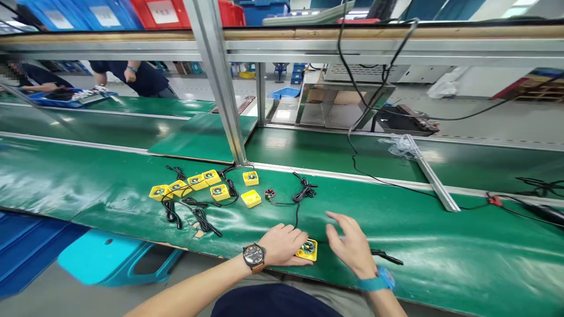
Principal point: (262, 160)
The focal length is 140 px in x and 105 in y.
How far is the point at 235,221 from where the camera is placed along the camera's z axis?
0.43 meters

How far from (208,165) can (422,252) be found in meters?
0.79

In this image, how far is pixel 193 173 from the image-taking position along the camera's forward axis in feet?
1.95

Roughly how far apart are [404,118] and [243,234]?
1.64 meters

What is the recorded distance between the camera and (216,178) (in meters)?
0.53

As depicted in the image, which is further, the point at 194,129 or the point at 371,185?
the point at 194,129

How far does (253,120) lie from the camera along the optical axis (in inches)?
35.30

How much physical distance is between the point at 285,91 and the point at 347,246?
1974 mm

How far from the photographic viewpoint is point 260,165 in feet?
2.10

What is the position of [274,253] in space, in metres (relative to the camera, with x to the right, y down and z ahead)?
(0.027, 0.272, 0.303)

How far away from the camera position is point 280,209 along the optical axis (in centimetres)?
46.3

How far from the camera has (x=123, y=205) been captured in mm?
499

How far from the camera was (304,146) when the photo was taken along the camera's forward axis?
0.84 m

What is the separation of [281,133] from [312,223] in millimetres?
646

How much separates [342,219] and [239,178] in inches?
15.11

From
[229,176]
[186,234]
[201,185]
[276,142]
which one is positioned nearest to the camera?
[186,234]

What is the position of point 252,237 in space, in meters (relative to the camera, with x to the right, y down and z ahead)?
(-0.028, 0.299, 0.400)

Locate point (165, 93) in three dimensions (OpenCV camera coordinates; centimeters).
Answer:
(-112.5, -102.9, 160.6)

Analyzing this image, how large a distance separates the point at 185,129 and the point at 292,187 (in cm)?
75.9

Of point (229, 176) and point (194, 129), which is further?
point (194, 129)

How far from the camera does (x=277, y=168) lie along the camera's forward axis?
610mm

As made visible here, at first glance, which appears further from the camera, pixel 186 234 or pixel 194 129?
pixel 194 129

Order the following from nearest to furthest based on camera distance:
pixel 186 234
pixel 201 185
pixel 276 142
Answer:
pixel 186 234, pixel 201 185, pixel 276 142
